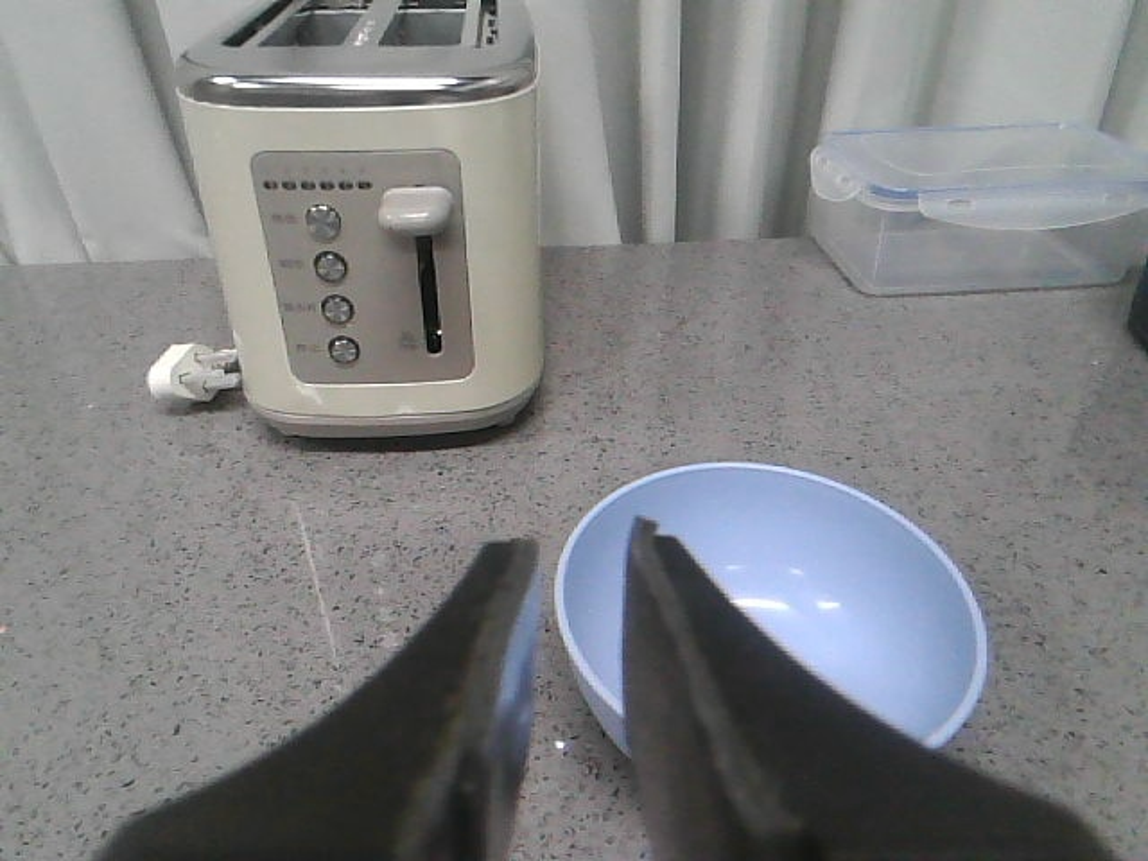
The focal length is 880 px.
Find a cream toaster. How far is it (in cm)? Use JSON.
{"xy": [361, 133], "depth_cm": 34.8}
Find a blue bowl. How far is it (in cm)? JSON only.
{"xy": [834, 574], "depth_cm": 33.5}
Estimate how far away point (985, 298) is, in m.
0.581
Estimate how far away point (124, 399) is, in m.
0.481
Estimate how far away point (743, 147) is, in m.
0.649
